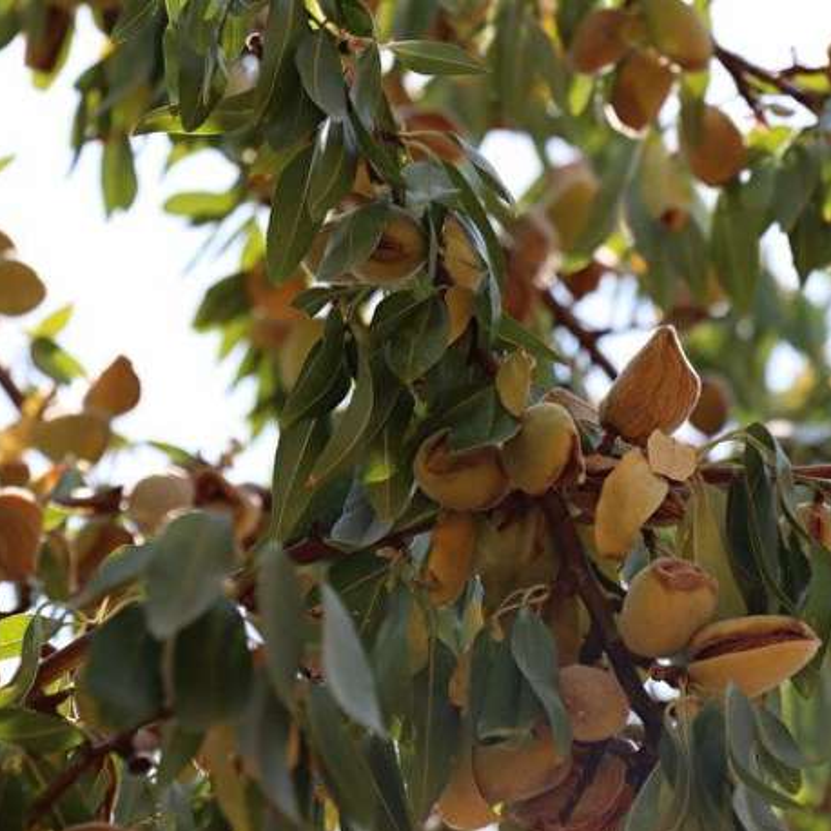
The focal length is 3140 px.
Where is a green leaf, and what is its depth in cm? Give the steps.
Position in the image: (280, 617)
Edge pixels: (273, 541), (289, 704)
Size in pixels = sqrt((289 - 273)^2 + (704 - 541)^2) = 164 px
Actual size: about 4.3 cm
Depth = focal length * actual size / size in pixels = 3140 * 4.3 / 164 = 82.3 cm
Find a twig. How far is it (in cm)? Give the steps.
Position in the image: (599, 614)
Edge pixels: (547, 494), (657, 743)
Size in pixels = sqrt((657 - 547)^2 + (743 - 494)^2) = 272 px
Actual size: about 8.4 cm
Depth = focal length * actual size / size in pixels = 3140 * 8.4 / 272 = 97.0 cm
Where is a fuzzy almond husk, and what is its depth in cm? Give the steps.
Position in the image: (750, 654)
Edge pixels: (688, 666), (819, 639)
Size in pixels = sqrt((819 - 688)^2 + (666 - 639)^2) = 134 px
Actual size: about 4.0 cm
Depth = focal length * actual size / size in pixels = 3140 * 4.0 / 134 = 93.7 cm
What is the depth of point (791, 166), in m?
1.261
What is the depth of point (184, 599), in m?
0.805
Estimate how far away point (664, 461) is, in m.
0.974
